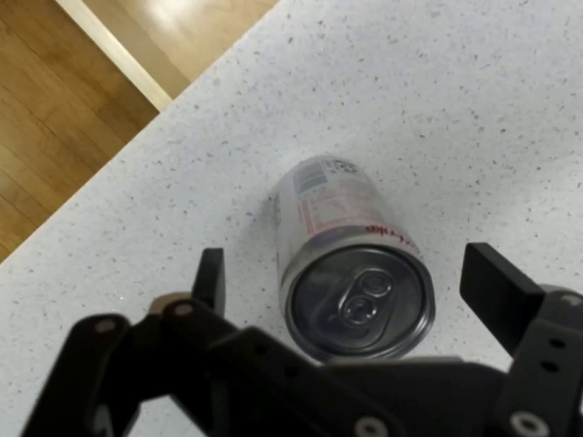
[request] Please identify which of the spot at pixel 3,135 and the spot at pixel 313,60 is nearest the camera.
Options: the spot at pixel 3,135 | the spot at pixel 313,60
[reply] the spot at pixel 313,60
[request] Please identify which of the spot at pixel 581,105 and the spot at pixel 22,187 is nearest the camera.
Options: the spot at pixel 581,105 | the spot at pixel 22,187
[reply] the spot at pixel 581,105
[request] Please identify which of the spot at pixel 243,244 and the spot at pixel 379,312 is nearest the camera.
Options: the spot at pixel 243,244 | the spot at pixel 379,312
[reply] the spot at pixel 379,312
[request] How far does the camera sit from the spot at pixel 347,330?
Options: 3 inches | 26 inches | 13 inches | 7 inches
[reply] 7 inches
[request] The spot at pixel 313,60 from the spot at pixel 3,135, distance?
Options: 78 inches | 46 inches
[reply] 46 inches
